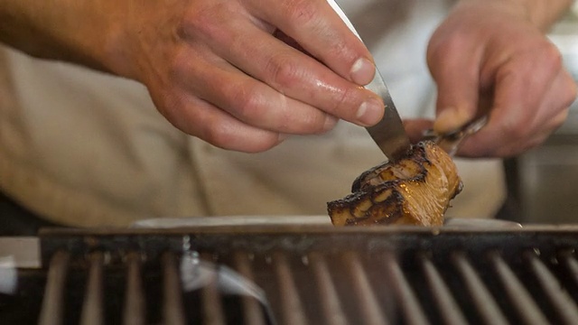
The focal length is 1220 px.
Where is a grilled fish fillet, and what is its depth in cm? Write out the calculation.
Pixel: (401, 191)
Edge pixels: (330, 217), (455, 171)
Apparent size = sqrt((455 - 330)**2 + (217 - 171)**2) = 133 px
True size ~ 7.0 cm
Depth = focal length * true size / apparent size = 1220 * 7.0 / 133 = 64.2 cm
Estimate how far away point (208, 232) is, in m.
0.56
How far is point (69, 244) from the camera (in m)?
0.56
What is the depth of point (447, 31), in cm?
78.8
